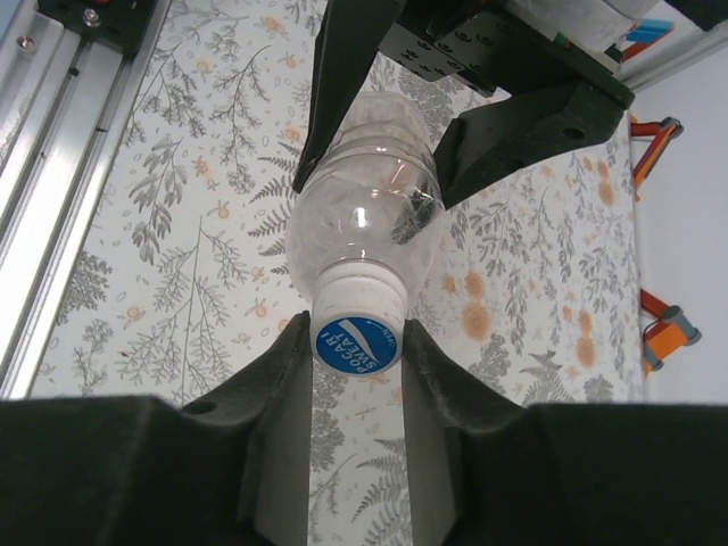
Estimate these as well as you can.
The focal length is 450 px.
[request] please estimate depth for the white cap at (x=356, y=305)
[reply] 5.1 in.
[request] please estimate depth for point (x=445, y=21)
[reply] 6.4 in.
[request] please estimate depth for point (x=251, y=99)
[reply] 16.3 in.
